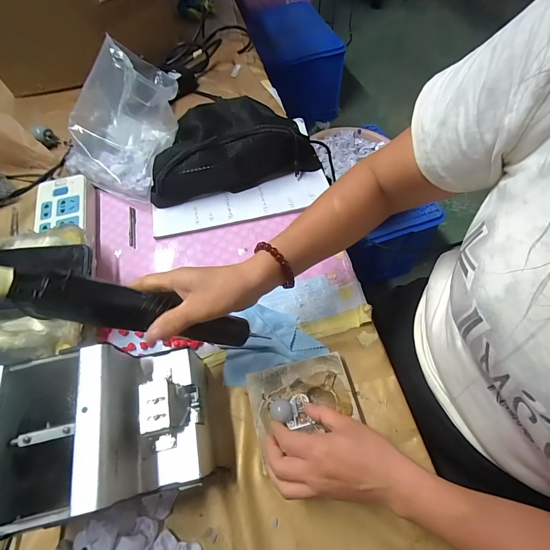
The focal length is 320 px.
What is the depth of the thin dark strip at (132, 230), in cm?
50.3
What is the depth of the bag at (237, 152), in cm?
51.6
